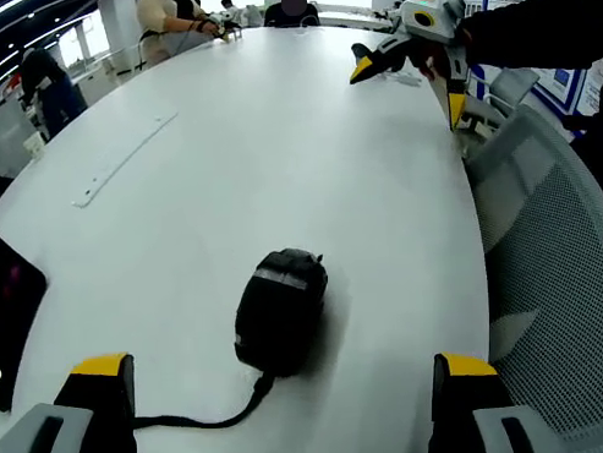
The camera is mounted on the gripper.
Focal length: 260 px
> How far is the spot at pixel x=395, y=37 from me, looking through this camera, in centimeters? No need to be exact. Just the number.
29
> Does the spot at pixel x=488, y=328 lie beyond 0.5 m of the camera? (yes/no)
No
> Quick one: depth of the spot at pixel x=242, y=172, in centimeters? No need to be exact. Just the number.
35
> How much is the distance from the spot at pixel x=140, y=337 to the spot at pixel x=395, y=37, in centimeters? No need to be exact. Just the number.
49
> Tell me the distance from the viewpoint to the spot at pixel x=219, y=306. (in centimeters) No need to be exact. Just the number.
22
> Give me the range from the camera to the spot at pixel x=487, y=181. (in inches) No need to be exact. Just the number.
13
